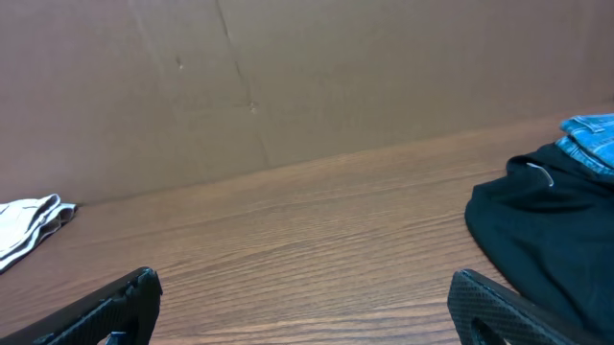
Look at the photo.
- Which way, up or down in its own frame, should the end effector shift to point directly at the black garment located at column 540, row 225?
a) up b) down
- b
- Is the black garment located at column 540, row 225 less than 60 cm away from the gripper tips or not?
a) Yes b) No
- a
